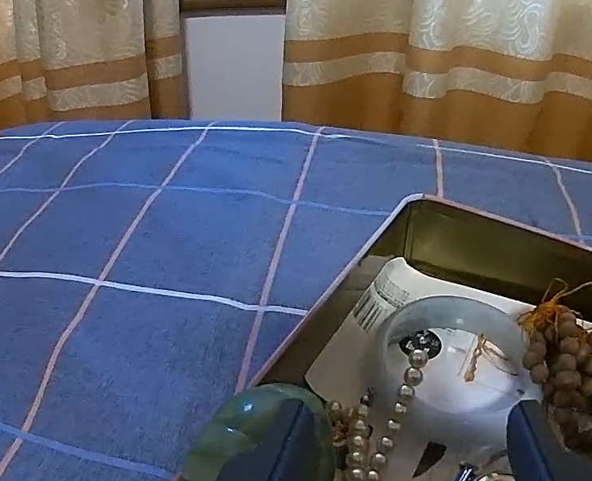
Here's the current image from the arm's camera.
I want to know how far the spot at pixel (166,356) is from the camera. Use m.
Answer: 0.206
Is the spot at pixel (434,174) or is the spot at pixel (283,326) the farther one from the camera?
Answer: spot at pixel (434,174)
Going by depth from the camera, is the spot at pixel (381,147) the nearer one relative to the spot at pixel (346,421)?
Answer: no
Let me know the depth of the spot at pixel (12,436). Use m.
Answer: 0.170
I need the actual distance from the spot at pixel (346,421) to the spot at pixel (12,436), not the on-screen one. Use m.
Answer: 0.140
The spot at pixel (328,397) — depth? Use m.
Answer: 0.180
